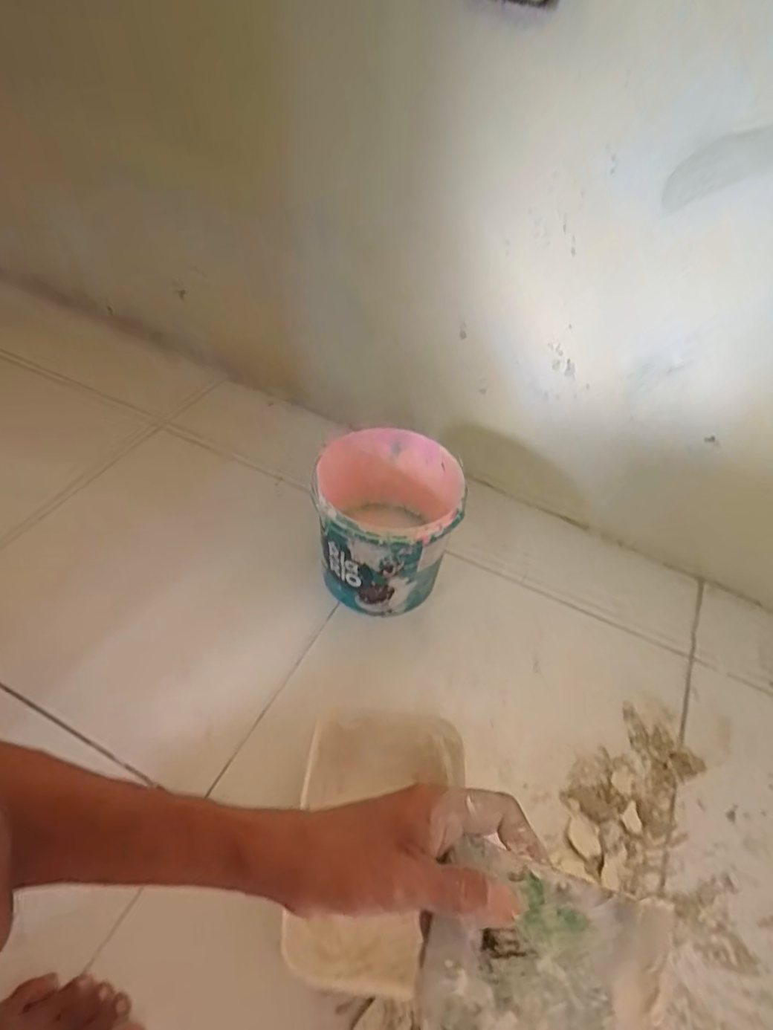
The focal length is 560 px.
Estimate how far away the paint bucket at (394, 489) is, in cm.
66.1
